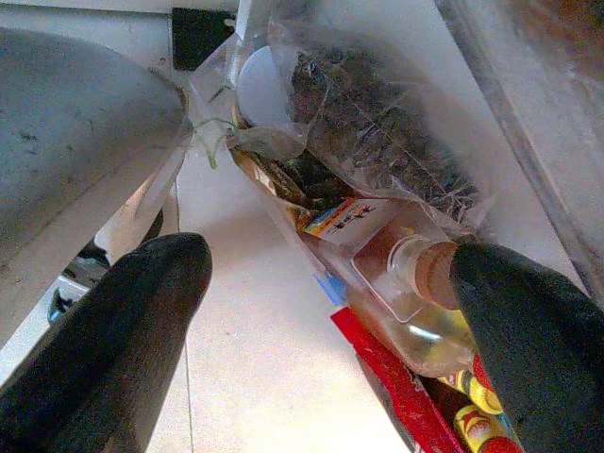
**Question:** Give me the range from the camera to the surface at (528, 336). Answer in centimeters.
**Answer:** 7.1 cm

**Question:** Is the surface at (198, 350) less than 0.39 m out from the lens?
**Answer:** no

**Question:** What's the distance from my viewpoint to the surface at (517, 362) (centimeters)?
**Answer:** 7.4 cm

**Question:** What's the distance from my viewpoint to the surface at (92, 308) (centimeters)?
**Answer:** 6.5 cm

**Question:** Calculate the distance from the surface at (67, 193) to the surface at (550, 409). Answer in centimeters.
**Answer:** 13.5 cm

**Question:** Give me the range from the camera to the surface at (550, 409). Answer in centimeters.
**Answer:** 6.6 cm

